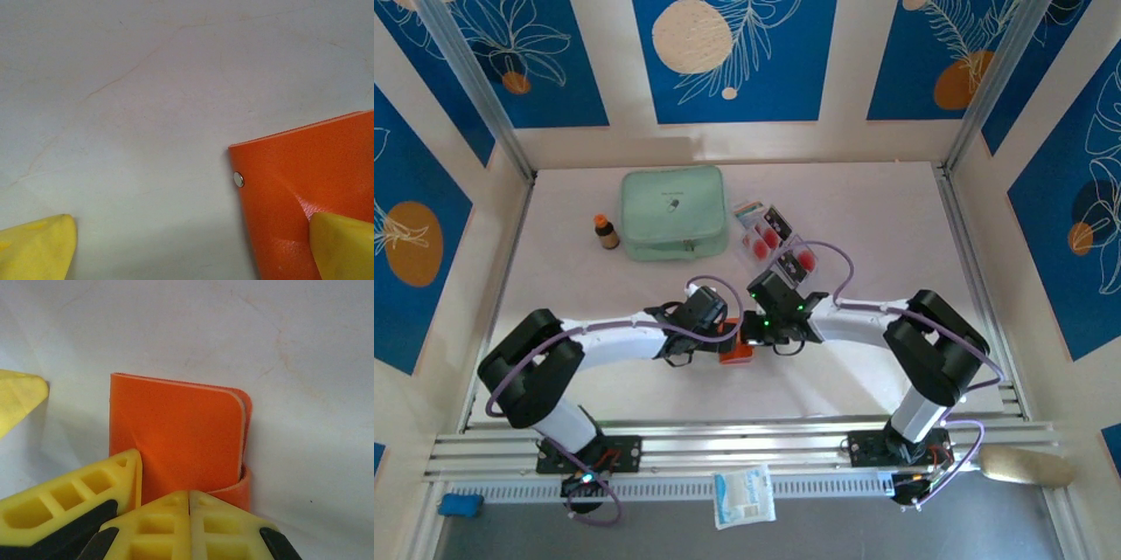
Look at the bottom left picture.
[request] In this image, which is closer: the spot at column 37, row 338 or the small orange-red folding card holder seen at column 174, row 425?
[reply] the small orange-red folding card holder seen at column 174, row 425
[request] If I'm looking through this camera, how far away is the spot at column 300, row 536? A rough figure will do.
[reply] 4 inches
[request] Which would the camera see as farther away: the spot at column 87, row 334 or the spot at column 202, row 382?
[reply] the spot at column 87, row 334
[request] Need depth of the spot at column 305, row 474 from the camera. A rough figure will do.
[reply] 3 inches
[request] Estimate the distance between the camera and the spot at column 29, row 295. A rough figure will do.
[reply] 6 inches
